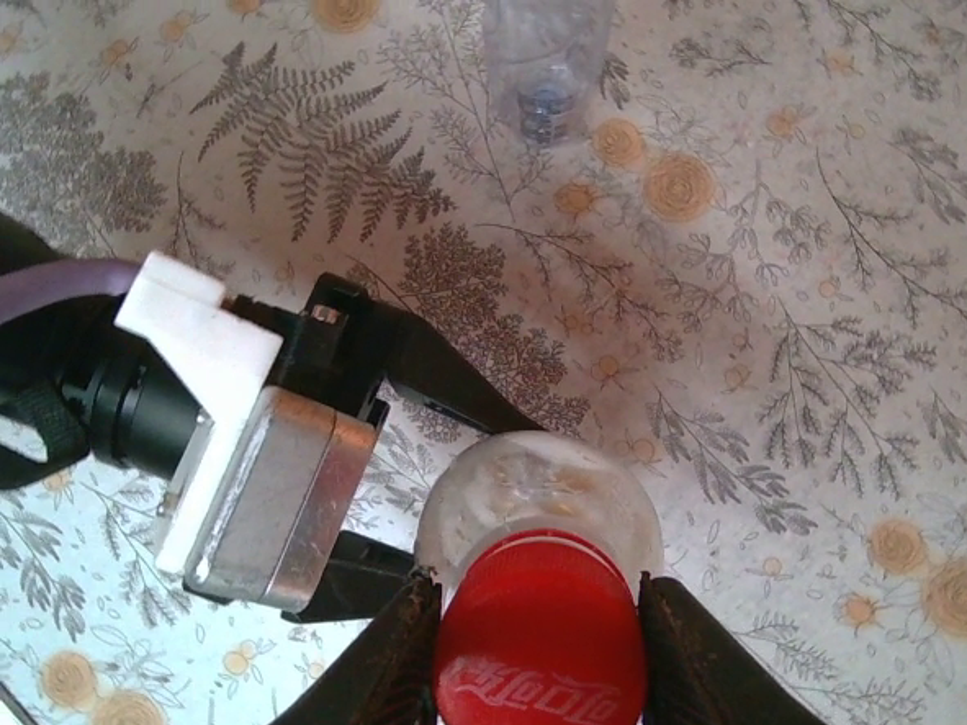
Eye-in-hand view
<question>What's the distance to the red cap from the camera position?
a) 28 mm
b) 16 mm
c) 48 mm
d) 84 mm</question>
<answer>d) 84 mm</answer>
